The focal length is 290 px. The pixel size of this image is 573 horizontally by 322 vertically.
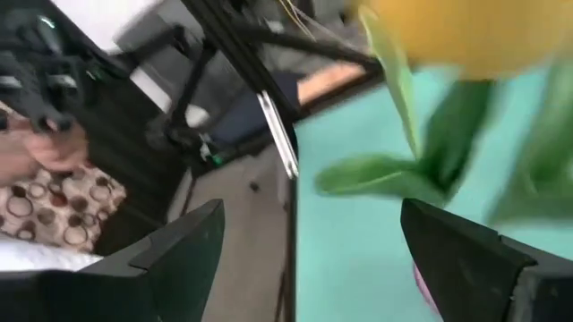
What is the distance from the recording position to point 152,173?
2.36m

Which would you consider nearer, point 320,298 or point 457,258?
point 457,258

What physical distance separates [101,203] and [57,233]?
31.2 centimetres

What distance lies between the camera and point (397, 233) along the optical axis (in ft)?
1.11

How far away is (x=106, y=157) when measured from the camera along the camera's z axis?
2081 millimetres

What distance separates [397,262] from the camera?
31.7cm

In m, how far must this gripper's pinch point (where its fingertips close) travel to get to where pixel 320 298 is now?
0.27

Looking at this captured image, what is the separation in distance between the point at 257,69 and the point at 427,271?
0.46 metres

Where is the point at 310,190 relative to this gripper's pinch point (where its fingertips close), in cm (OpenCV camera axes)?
(1.7, 2.7, 34.6)

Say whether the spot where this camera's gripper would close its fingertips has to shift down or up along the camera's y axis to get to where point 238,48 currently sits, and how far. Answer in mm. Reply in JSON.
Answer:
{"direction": "up", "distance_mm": 199}

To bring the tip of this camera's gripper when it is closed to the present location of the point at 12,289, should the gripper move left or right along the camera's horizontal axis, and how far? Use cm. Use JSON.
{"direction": "left", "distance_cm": 4.4}

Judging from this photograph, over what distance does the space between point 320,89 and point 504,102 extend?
331 millimetres

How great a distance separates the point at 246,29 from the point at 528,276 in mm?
470

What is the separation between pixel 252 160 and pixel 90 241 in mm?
1840

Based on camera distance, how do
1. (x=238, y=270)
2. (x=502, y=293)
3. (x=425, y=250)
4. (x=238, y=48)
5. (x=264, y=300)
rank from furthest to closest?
1. (x=238, y=270)
2. (x=264, y=300)
3. (x=238, y=48)
4. (x=425, y=250)
5. (x=502, y=293)

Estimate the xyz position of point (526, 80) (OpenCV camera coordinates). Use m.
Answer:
(0.300, -0.102, 0.369)

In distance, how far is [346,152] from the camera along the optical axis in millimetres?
465

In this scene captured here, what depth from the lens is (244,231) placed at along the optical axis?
1.71 metres

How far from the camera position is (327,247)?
37.6 centimetres

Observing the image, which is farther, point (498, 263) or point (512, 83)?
point (512, 83)

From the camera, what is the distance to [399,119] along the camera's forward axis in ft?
1.46

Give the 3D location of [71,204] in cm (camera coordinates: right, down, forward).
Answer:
(-141.2, 27.9, 183.9)

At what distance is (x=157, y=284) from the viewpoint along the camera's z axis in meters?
0.06

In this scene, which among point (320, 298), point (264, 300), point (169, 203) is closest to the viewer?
point (320, 298)

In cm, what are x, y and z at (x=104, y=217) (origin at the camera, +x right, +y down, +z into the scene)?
(-129.3, 39.3, 198.5)

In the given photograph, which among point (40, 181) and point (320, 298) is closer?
point (320, 298)

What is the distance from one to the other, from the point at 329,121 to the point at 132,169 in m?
2.13
